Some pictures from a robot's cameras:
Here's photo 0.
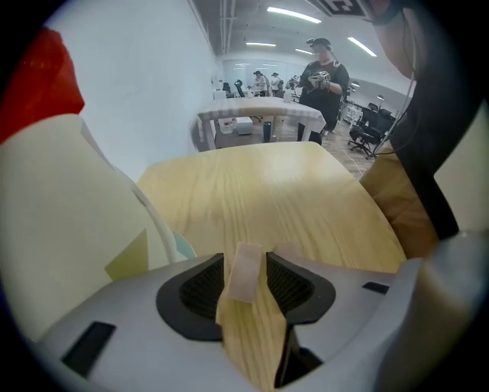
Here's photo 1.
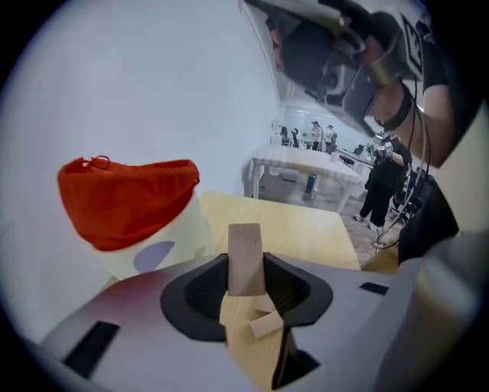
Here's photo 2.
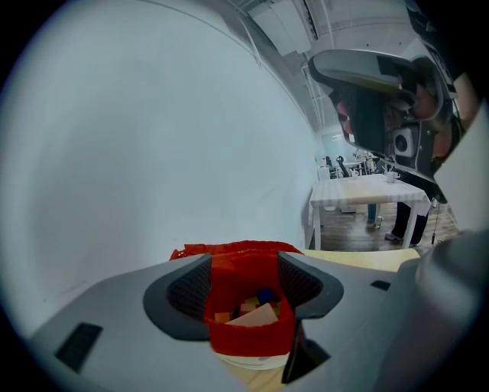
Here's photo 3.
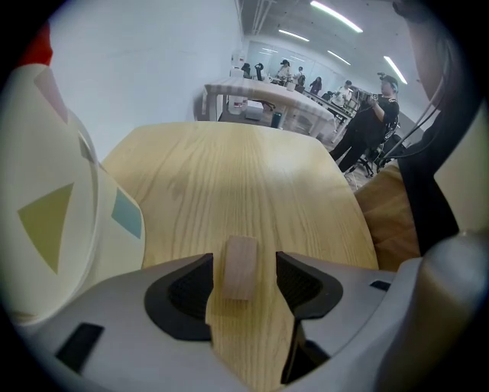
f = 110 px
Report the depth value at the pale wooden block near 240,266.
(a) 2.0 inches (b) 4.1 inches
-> (b) 4.1 inches
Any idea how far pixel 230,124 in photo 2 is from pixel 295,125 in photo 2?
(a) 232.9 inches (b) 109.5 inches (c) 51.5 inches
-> (c) 51.5 inches
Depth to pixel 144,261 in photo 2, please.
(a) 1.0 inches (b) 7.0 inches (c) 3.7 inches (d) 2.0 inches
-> (b) 7.0 inches
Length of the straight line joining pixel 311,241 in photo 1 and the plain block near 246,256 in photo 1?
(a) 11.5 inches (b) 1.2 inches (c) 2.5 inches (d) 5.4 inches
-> (a) 11.5 inches
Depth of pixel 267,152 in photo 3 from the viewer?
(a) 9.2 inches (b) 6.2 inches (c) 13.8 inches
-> (a) 9.2 inches
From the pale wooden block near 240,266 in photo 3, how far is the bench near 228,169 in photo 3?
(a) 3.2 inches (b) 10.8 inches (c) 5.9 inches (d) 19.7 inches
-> (c) 5.9 inches
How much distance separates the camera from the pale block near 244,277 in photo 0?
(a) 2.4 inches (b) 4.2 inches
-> (b) 4.2 inches
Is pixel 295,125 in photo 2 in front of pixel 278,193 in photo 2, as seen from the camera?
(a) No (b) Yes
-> (a) No
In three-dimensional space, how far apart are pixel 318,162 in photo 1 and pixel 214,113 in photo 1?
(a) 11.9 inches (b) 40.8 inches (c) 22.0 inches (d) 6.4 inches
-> (b) 40.8 inches
